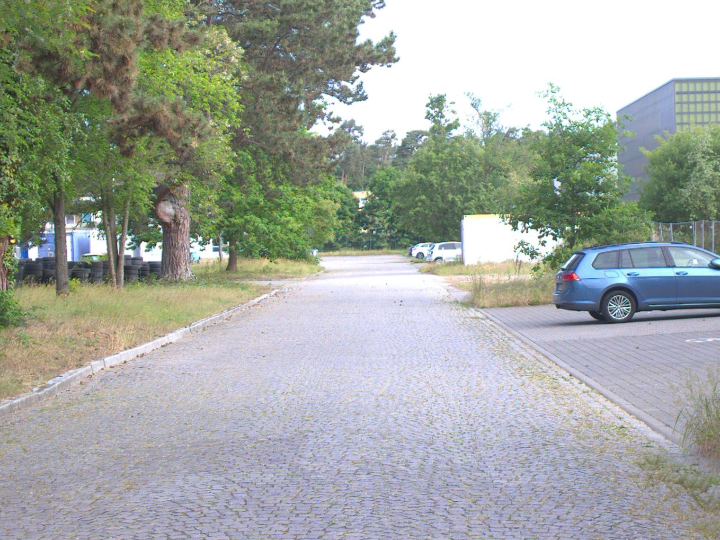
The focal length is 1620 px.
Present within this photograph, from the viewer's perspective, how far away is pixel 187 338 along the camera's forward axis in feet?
94.6

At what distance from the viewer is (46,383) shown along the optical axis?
59.9ft

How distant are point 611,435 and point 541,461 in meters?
2.12

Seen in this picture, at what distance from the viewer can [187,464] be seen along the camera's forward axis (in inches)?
463

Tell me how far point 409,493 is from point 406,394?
6818 millimetres

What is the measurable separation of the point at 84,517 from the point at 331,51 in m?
38.2

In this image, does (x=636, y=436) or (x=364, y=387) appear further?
(x=364, y=387)

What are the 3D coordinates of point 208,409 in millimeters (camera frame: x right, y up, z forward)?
(-1480, -1361, 15935)

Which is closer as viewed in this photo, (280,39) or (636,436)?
(636,436)

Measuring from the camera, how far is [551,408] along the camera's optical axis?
15.6 m

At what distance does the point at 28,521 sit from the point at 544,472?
11.5 ft

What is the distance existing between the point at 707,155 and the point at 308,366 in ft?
193

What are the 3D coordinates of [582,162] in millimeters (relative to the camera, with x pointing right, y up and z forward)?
(5652, 2723, 41222)

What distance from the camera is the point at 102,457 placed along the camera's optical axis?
489 inches

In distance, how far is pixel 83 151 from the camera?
127 ft

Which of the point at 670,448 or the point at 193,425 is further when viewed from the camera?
the point at 193,425

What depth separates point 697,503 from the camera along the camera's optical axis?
31.9ft

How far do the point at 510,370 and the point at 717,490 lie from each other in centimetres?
1030

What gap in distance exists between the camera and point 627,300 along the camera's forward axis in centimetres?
3025

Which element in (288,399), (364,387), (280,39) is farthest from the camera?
(280,39)

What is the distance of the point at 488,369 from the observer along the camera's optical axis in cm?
2033

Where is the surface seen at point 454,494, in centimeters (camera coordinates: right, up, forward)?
(58, -137, 1000)

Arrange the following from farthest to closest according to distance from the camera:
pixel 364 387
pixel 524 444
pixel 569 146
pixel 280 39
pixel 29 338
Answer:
pixel 280 39 → pixel 569 146 → pixel 29 338 → pixel 364 387 → pixel 524 444
